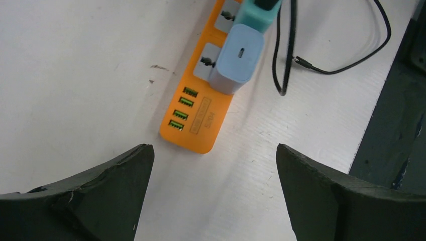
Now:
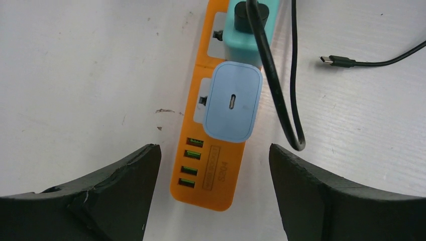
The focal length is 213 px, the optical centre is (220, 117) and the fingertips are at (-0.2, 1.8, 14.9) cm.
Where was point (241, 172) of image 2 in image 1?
[224, 124]
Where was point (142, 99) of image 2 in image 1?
[141, 53]
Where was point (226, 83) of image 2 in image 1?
[239, 38]
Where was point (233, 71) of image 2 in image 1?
[246, 31]
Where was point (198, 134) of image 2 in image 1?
[195, 85]
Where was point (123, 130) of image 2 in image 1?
[115, 76]
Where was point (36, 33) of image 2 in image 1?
out of view
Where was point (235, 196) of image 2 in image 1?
[216, 142]
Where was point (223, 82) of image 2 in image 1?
[236, 38]
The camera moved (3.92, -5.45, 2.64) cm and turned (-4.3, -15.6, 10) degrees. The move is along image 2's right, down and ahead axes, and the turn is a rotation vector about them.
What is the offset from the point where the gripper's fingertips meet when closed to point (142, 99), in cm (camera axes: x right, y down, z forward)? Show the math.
In image 1: (141, 53)
Lens distortion: small
Without the rotation = (141, 53) rotated by (4.3, 15.6, -10) degrees = (190, 49)
Shift in y = 49 - 99 = -50 px
Pixels from centre = 49 - 117 = -68 px
Depth = (focal length * move down - pixels from centre * move ahead) / shift = (213 * (-5.45) - (-68) * 2.64) / (-50) = (-1160.85 - (-179.52)) / (-50) = -981.33 / (-50) = 19.6 cm
Right of the camera = (x - centre x) * depth / focal length = (142 - 220) * 19.6 / 213 = -7.2 cm
Down from the camera = (y - centre y) * depth / focal length = (99 - 117) * 19.6 / 213 = -1.7 cm
From the fingertips = (right, down, depth) - fingertips = (-7.2, -1.7, 19.6) - (-0.2, 1.8, 14.9) = (-7.0, -3.5, 4.7) cm
Would closing now pinch that exact spot? no
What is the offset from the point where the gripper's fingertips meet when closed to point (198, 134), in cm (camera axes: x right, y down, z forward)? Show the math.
In image 1: (195, 85)
Lens distortion: small
Without the rotation = (195, 85) rotated by (4.3, 15.6, -10) degrees = (246, 68)
Shift in y = 68 - 134 = -66 px
Pixels from centre = 68 - 117 = -49 px
Depth = (focal length * move down - pixels from centre * move ahead) / shift = (213 * (-5.45) - (-49) * 2.64) / (-66) = (-1160.85 - (-129.36)) / (-66) = -1031.49 / (-66) = 15.6 cm
Right of the camera = (x - centre x) * depth / focal length = (198 - 220) * 15.6 / 213 = -1.6 cm
Down from the camera = (y - centre y) * depth / focal length = (134 - 117) * 15.6 / 213 = 1.2 cm
From the fingertips = (right, down, depth) - fingertips = (-1.6, 1.2, 15.6) - (-0.2, 1.8, 14.9) = (-1.4, -0.6, 0.7) cm
Would closing now pinch that exact spot? maybe
